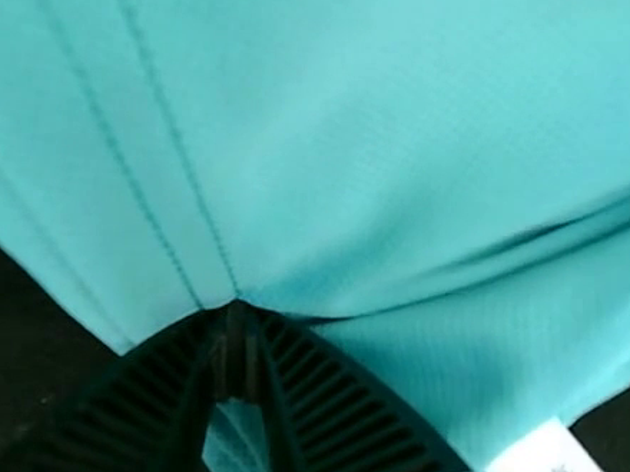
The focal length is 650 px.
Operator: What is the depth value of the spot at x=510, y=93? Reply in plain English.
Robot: From the viewpoint of this photo, the spot at x=510, y=93 is 0.109 m away.
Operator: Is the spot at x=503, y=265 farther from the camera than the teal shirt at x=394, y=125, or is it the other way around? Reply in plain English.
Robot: In terms of distance to the camera, between the spot at x=503, y=265 and the teal shirt at x=394, y=125 the larger belongs to the spot at x=503, y=265.
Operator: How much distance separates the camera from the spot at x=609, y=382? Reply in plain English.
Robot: From the viewpoint of this photo, the spot at x=609, y=382 is 0.156 m away.
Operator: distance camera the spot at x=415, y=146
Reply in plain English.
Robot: From where the picture was taken, the spot at x=415, y=146 is about 0.111 m away.
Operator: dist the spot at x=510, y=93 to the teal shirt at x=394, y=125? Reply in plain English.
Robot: The distance from the spot at x=510, y=93 to the teal shirt at x=394, y=125 is 0.020 m.
